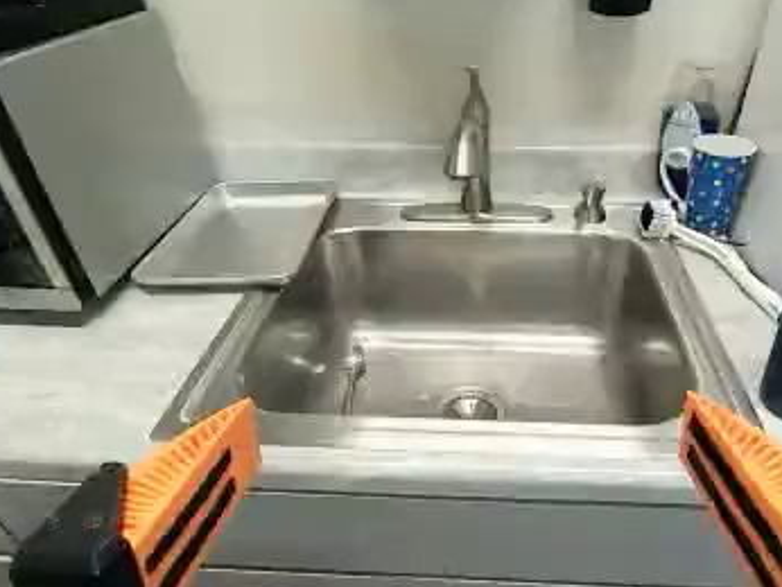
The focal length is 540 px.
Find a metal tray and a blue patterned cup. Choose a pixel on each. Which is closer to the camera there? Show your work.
Metal tray: pixel (245, 235), depth ≈ 89.5 cm
Blue patterned cup: pixel (722, 161), depth ≈ 78.2 cm
Compare the depths: 78.2 < 89.5
Closer to the camera: blue patterned cup
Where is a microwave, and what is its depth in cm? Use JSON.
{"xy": [14, 179], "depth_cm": 58.6}
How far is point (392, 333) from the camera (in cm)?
98.1
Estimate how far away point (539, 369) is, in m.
0.925
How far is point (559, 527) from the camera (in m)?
0.562
